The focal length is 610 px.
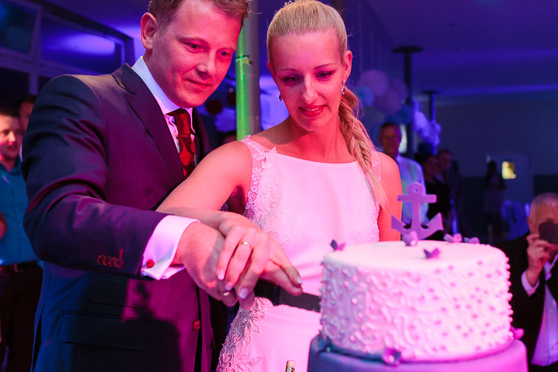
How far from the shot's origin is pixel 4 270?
383cm

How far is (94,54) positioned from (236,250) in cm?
813

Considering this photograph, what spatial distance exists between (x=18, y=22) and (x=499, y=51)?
7.64 m

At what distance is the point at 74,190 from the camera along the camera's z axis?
113 centimetres

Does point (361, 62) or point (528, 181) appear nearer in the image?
point (361, 62)

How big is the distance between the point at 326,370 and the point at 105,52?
336 inches

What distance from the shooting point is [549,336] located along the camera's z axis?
10.1 ft

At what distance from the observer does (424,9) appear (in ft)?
26.0

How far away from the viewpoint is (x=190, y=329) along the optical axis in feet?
5.03

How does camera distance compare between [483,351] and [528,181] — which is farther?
[528,181]

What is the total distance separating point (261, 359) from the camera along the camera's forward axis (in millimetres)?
1495

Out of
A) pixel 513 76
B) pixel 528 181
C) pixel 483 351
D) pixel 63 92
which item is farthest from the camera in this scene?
pixel 528 181

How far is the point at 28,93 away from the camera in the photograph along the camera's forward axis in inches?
285

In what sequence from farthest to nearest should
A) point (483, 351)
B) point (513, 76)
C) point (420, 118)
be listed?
1. point (513, 76)
2. point (420, 118)
3. point (483, 351)

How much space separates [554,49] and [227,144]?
10.4 meters

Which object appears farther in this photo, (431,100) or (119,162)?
(431,100)

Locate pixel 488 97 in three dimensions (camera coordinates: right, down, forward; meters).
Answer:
(5.77, -2.42, 16.72)

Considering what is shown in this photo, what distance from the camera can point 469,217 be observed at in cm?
1761

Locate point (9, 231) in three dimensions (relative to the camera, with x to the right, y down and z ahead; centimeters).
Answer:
(-166, 28, 385)

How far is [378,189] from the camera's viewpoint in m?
1.64

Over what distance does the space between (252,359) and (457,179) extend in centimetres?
954

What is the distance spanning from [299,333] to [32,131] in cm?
75

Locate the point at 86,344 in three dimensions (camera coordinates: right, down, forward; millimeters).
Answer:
(-439, 362, 1416)
